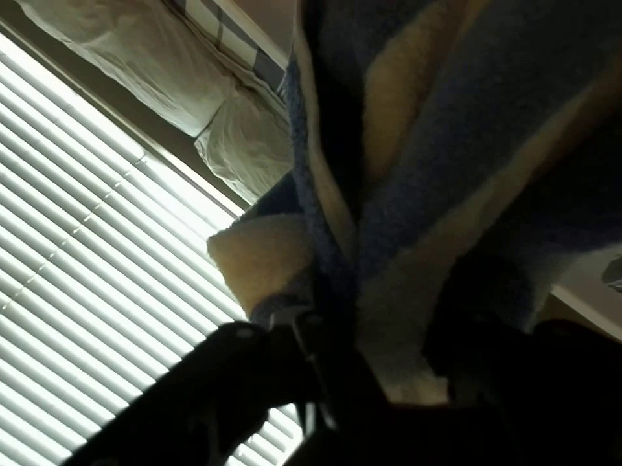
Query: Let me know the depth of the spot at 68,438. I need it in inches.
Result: 47.6
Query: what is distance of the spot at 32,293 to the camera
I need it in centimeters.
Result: 122.8
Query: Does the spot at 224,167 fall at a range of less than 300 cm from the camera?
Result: Yes.
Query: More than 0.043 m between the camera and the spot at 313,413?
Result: Yes.
